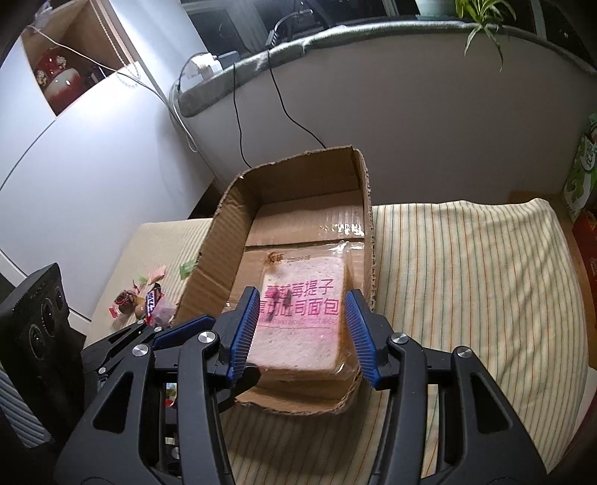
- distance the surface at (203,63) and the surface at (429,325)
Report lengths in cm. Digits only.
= 68.3
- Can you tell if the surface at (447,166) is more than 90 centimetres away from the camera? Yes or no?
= No
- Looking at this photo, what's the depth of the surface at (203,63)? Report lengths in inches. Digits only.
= 16.9
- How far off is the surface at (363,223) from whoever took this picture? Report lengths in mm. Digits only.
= 244
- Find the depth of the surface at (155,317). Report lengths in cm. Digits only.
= 24.4
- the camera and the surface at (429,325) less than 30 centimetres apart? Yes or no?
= Yes
